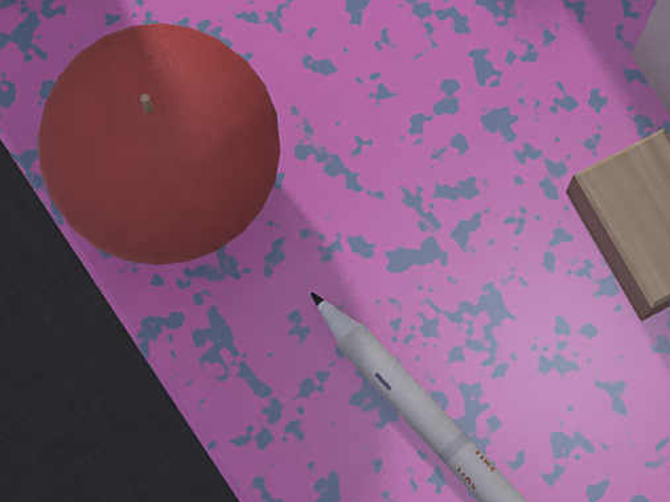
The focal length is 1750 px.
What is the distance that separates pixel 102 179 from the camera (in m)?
0.504

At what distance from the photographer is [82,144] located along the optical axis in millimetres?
505

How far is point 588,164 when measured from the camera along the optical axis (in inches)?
22.42

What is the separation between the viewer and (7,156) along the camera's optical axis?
57.69 inches

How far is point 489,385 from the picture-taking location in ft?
1.811

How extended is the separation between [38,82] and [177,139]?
94 mm

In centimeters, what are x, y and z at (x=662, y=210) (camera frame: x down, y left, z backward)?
(-1.2, -10.1, -54.2)

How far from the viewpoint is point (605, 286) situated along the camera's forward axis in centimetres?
56.0

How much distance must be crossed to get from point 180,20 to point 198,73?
7.8 cm

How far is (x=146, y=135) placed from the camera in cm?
50.1

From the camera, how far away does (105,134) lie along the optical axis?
50.3 cm

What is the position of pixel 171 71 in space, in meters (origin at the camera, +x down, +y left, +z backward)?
(-0.052, 0.048, -0.507)

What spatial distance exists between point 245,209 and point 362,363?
0.064 metres
